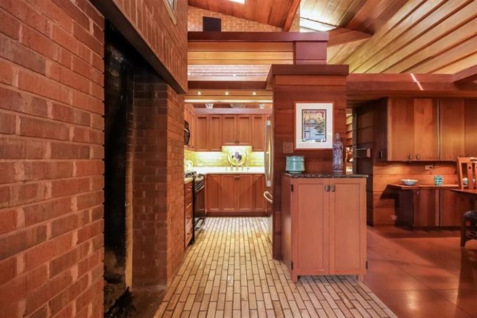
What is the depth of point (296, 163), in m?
2.832
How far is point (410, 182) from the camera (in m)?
4.234
